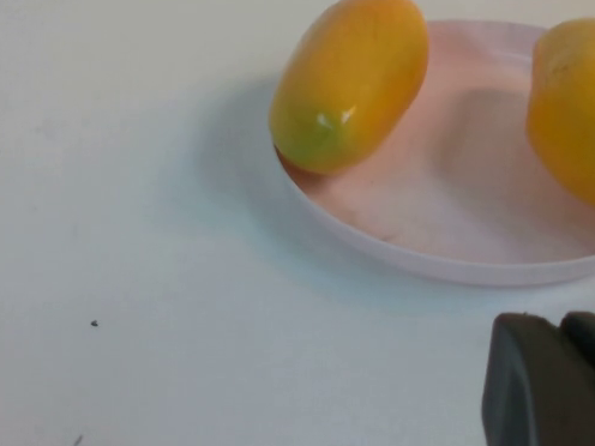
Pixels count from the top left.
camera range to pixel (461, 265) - 26.6cm
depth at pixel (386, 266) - 28.8cm
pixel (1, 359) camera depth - 27.0cm
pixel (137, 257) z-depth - 30.3cm
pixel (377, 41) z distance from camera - 30.6cm
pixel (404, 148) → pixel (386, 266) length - 7.3cm
